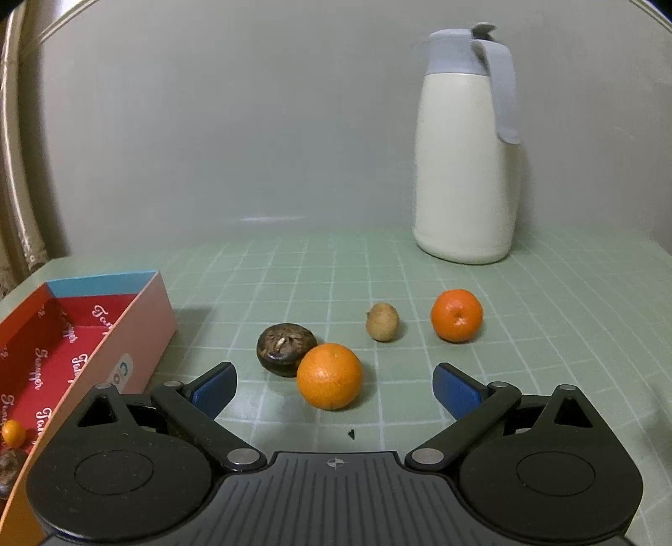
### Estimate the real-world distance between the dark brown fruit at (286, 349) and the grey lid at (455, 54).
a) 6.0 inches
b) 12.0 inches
b

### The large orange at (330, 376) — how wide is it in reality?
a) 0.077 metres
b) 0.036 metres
b

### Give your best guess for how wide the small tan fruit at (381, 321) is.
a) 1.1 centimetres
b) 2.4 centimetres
b

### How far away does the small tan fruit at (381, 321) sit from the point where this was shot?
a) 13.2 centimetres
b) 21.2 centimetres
b

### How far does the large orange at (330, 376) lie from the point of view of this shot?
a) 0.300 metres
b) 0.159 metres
b

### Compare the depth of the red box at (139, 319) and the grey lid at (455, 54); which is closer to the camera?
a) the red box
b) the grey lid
a

